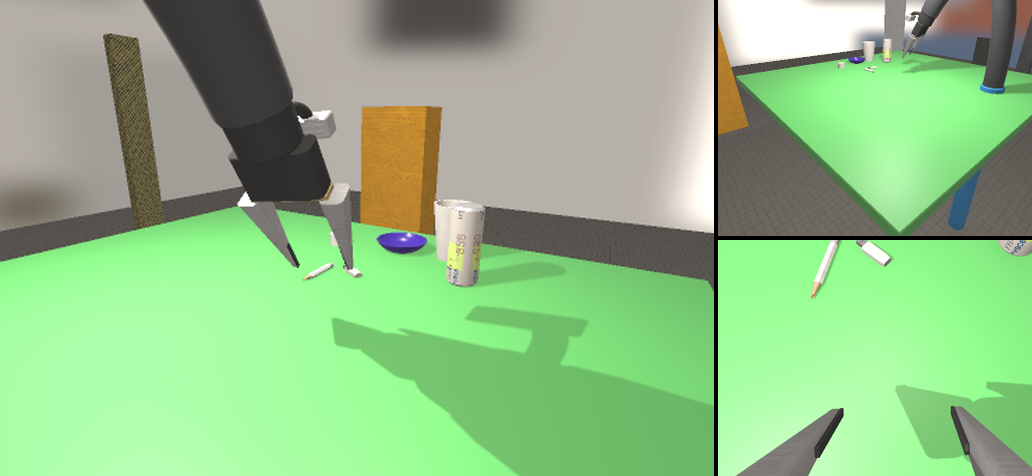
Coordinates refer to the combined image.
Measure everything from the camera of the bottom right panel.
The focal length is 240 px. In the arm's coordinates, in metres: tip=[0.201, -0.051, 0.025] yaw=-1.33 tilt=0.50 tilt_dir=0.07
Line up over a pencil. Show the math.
Pencil: at (824, 264)
Going straight down, the gripper lands at: (894, 414)
Gap right in the picture ≈ -0.083 m
Gap up in the picture ≈ 0.162 m
Picture right, in the arm's axes = (cos(yaw), sin(yaw)) = (cos(-1.33), sin(-1.33)) = (0.238, -0.971)
Picture up, in the arm's axes = (-sin(yaw), cos(yaw)) = (0.971, 0.238)
Move = gap right · picture right + gap up · picture up = -0.083 · (0.238, -0.971) + 0.162 · (0.971, 0.238) = (0.138, 0.119) m
Target = tip + move = (0.201, -0.051) + (0.138, 0.119) = (0.339, 0.068) m
Length of the move = √(0.138² + 0.119²) = 0.182 m
Lined up before the move (within 0.02 m)? 0.182 ≥ 0.02, so no
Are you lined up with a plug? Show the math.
Plug: at (873, 252)
Going straight down, the gripper lands at: (894, 414)
Gap right in the picture ≈ -0.027 m
Gap up in the picture ≈ 0.183 m
Picture right, in the arm's axes = (cos(yaw), sin(yaw)) = (cos(-1.33), sin(-1.33)) = (0.238, -0.971)
Picture up, in the arm's axes = (-sin(yaw), cos(yaw)) = (0.971, 0.238)
Move = gap right · picture right + gap up · picture up = -0.027 · (0.238, -0.971) + 0.183 · (0.971, 0.238) = (0.171, 0.070) m
Target = tip + move = (0.201, -0.051) + (0.171, 0.070) = (0.372, 0.019) m
Length of the move = √(0.171² + 0.070²) = 0.185 m
Lined up (within 0.02 m)? 0.185 ≥ 0.02, so no
